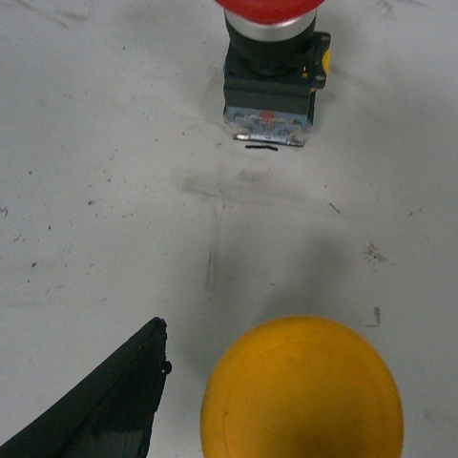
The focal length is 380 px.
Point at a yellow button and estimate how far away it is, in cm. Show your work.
Pixel: (301, 388)
Endpoints: (207, 387), (396, 387)
Size in the image = 396 - 207 = 189 px
True size ≈ 3.9 cm
Distance = focal length · true size / size in the image = 380 · 3.9 / 189 = 7.8 cm
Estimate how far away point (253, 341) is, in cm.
7.7
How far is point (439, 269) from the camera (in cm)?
15.4
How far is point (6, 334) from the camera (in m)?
0.146
